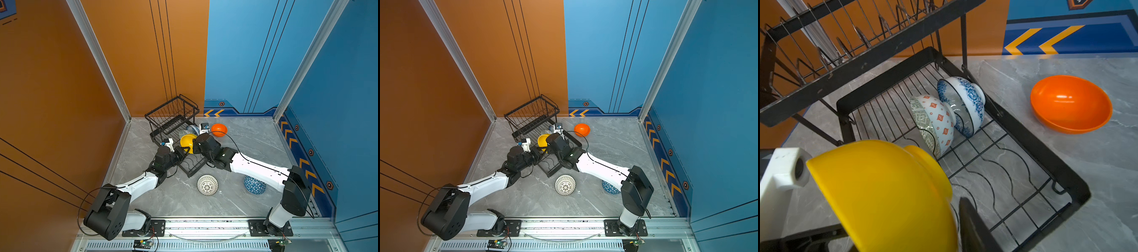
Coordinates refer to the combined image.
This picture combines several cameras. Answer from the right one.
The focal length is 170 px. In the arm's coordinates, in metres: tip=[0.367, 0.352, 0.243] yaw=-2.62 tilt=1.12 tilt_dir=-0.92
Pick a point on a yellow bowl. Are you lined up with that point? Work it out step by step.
Yellow bowl: pixel (886, 198)
Spot straight below the gripper: (923, 206)
Offset right in the picture ≈ -0.009 m
Offset up in the picture ≈ -0.001 m
Picture right, in the arm's axes = (cos(yaw), sin(yaw)) = (cos(-2.62), sin(-2.62)) = (-0.867, -0.498)
Picture up, in the arm's axes = (-sin(yaw), cos(yaw)) = (0.498, -0.867)
Move = offset right · picture right + offset up · picture up = -0.009 · (-0.867, -0.498) + (-0.001) · (0.498, -0.867) = (0.007, 0.005) m
Target = tip + move = (0.367, 0.352) + (0.007, 0.005) = (0.374, 0.357) m
Length of the move = √(0.007² + 0.005²) = 0.009 m
Lined up (within 0.02 m)? 0.009 < 0.02, so yes
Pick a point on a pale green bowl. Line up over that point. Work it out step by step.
Pale green bowl: pixel (932, 121)
Spot straight below the gripper: (923, 206)
Offset right in the picture ≈ -0.016 m, ignoring height (the point only appears right of the landing spot because of the viewpoint)
Offset up in the picture ≈ 0.125 m
Picture right, in the arm's axes = (cos(yaw), sin(yaw)) = (cos(-2.62), sin(-2.62)) = (-0.867, -0.498)
Picture up, in the arm's axes = (-sin(yaw), cos(yaw)) = (0.498, -0.867)
Move = offset right · picture right + offset up · picture up = -0.016 · (-0.867, -0.498) + 0.125 · (0.498, -0.867) = (0.076, -0.100) m
Target = tip + move = (0.367, 0.352) + (0.076, -0.100) = (0.443, 0.252) m
Length of the move = √(0.076² + (-0.100)²) = 0.126 m
Already lined up (within 0.02 m)? 0.126 ≥ 0.02, so no
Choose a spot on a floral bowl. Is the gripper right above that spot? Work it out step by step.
Floral bowl: pixel (966, 103)
Spot straight below the gripper: (923, 206)
Offset right in the picture ≈ 0.041 m
Offset up in the picture ≈ 0.151 m
Picture right, in the arm's axes = (cos(yaw), sin(yaw)) = (cos(-2.62), sin(-2.62)) = (-0.867, -0.498)
Picture up, in the arm's axes = (-sin(yaw), cos(yaw)) = (0.498, -0.867)
Move = offset right · picture right + offset up · picture up = 0.041 · (-0.867, -0.498) + 0.151 · (0.498, -0.867) = (0.040, -0.151) m
Target = tip + move = (0.367, 0.352) + (0.040, -0.151) = (0.407, 0.201) m
Length of the move = √(0.040² + (-0.151)²) = 0.156 m
Lined up (within 0.02 m)? 0.156 ≥ 0.02, so no
